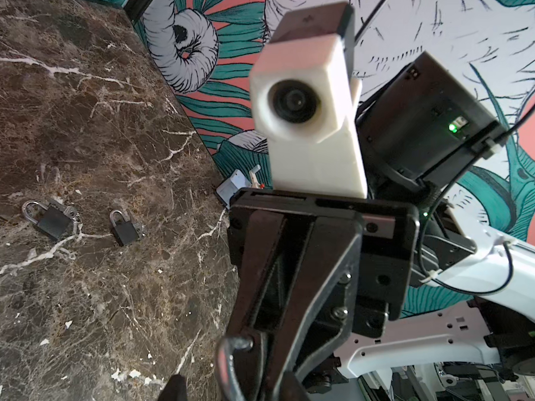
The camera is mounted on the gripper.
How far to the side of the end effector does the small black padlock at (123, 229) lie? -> Probably 5.7 inches left.
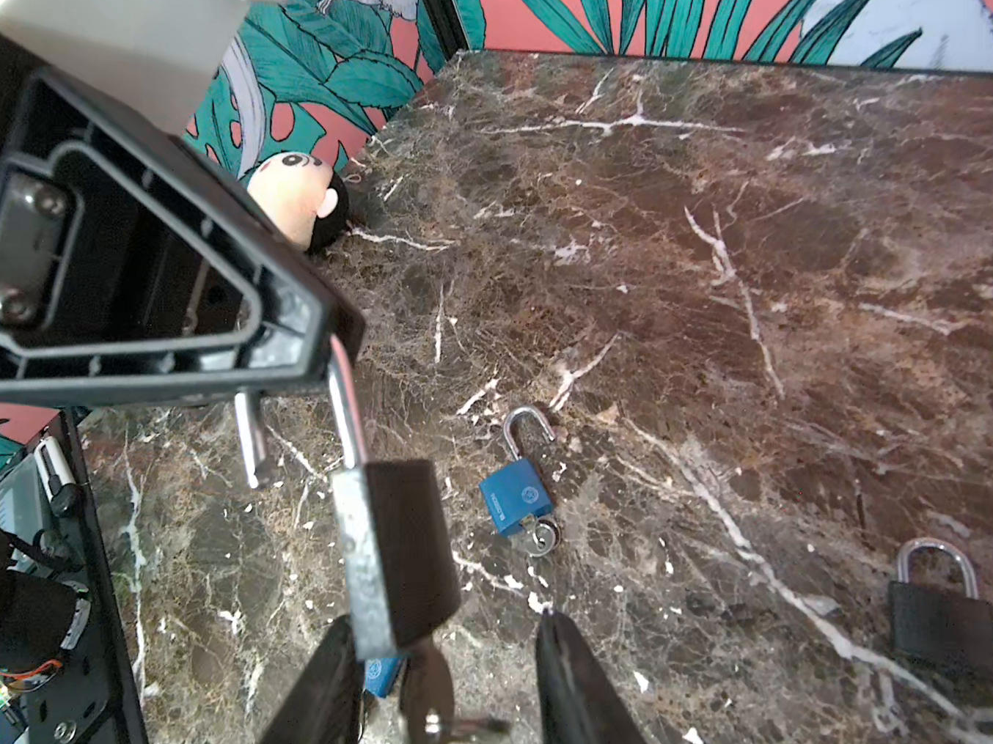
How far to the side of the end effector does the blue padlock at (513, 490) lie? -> Probably 1.8 inches right.
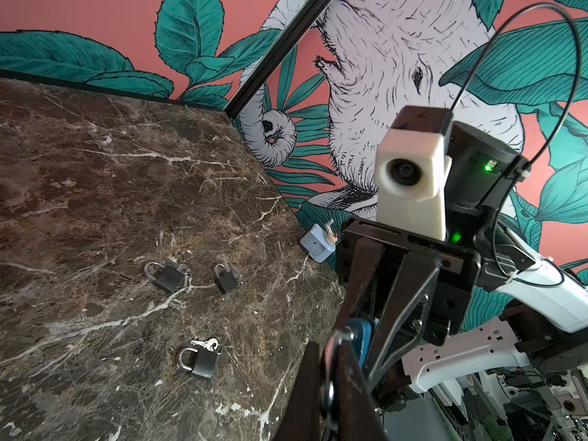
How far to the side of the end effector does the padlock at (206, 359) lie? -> Probably 6.6 inches left.
